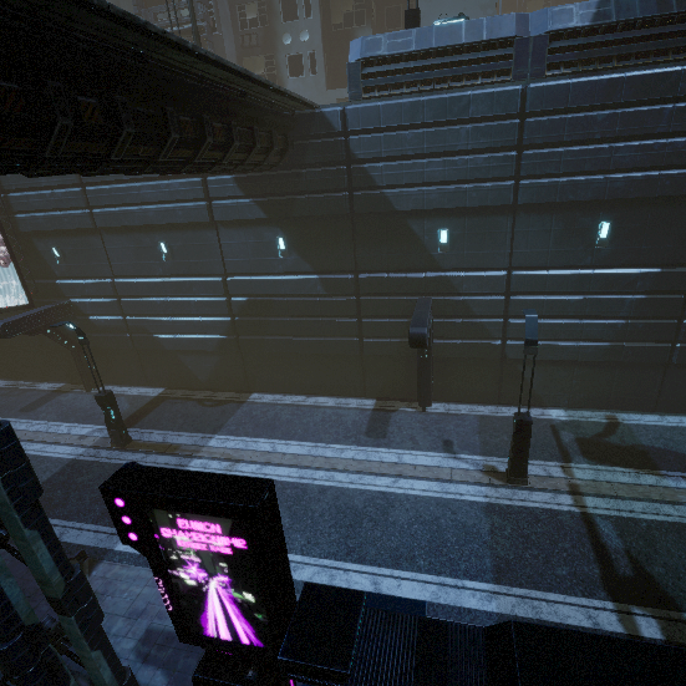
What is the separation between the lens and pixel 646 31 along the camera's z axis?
11764mm

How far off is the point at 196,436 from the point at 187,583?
1181 centimetres

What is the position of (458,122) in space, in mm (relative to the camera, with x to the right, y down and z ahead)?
(3985, -7526, 13644)

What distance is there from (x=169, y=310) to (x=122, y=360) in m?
4.84

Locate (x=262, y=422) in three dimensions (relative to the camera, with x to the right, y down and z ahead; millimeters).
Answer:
(-3537, 3532, 17633)

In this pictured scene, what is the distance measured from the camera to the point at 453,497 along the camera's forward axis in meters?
12.6

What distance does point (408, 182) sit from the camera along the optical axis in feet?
47.8

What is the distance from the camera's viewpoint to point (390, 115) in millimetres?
13902

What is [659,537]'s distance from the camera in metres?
10.5

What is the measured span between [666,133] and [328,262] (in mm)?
12038

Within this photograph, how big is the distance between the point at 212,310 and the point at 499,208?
13.0 metres

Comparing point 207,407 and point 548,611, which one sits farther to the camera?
point 207,407

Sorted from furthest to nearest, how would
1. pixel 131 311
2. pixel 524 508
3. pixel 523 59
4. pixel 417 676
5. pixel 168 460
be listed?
pixel 131 311, pixel 168 460, pixel 523 59, pixel 524 508, pixel 417 676

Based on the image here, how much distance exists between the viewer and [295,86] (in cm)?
2724

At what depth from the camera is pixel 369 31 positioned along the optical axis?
86.2 feet

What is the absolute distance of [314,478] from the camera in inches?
551

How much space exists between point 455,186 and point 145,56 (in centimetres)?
1018

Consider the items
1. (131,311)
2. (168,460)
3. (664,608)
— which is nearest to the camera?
(664,608)

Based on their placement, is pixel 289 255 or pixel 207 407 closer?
pixel 289 255

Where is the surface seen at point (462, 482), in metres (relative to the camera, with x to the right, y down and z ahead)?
(4.03, 4.70, 13.17)

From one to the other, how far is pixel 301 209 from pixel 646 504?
606 inches

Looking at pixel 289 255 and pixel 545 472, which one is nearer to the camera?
pixel 545 472

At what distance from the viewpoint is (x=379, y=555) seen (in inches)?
428
